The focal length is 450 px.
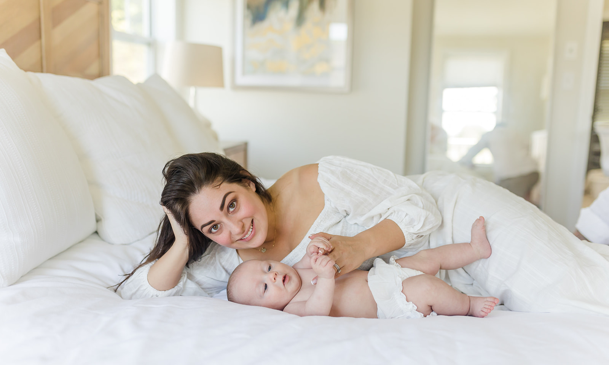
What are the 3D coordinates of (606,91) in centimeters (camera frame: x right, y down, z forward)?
(217, -66, 322)

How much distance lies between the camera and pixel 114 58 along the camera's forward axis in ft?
9.93

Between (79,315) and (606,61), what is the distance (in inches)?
144

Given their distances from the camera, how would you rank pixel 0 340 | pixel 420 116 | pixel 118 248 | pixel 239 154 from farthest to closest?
pixel 420 116, pixel 239 154, pixel 118 248, pixel 0 340

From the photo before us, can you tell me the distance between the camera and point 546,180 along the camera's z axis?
3469mm

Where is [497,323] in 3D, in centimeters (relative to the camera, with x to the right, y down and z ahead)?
(38, 27, 87)

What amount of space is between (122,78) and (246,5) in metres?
2.05

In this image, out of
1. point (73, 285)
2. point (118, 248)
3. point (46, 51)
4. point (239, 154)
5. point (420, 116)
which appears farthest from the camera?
point (420, 116)

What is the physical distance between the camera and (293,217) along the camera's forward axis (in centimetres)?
137

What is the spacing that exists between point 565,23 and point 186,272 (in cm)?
334

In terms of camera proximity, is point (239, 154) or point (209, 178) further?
point (239, 154)

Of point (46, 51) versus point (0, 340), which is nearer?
point (0, 340)

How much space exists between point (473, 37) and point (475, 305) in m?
2.88

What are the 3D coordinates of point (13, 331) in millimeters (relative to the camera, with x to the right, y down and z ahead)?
(-532, 273, 818)

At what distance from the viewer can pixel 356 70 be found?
138 inches

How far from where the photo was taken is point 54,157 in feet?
3.83

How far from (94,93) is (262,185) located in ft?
2.18

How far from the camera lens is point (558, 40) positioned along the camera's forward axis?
330cm

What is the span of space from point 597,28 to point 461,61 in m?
0.93

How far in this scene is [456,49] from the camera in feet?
11.3

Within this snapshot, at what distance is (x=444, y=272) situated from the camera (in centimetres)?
128

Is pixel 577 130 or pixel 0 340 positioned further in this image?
pixel 577 130

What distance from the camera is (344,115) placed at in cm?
356
